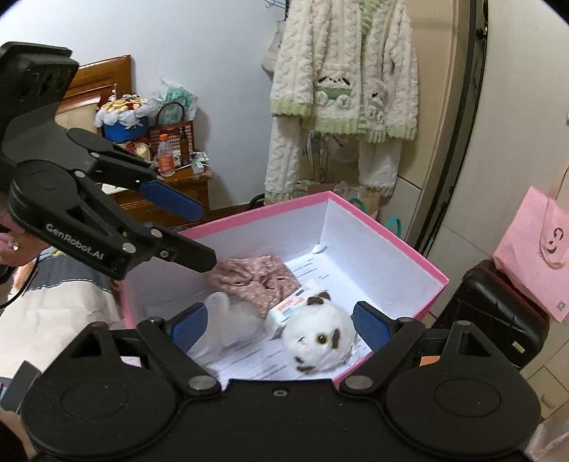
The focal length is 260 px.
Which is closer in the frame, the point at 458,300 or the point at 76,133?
the point at 76,133

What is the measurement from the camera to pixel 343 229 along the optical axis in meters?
0.37

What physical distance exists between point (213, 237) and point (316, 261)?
0.580 feet

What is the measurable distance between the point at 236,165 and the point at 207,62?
0.62 meters

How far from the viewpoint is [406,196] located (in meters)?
1.08

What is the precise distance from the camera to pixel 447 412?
1.51 inches

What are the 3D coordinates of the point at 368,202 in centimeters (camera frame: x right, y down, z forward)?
(37.3, -18.3, 106.4)

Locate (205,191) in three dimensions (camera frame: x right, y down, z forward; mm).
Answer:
(-311, -229, 1070)

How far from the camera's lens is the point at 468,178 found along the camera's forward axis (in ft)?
2.32

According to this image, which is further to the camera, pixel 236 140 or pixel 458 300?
pixel 236 140

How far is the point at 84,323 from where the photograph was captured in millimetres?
536

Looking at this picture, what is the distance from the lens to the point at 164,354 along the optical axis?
67 millimetres

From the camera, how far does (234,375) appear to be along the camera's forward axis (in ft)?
0.85

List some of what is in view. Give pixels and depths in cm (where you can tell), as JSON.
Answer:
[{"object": "wooden nightstand", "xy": [181, 185]}, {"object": "floral cloth", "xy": [256, 281], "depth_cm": 31.0}, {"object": "fluffy white garment", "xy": [341, 89], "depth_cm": 71.7}, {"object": "plush cat", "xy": [317, 336], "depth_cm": 23.8}]

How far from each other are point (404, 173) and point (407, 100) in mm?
363

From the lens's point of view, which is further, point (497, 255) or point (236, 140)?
point (236, 140)

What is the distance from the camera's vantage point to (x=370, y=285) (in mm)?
347

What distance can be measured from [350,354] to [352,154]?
1137 mm
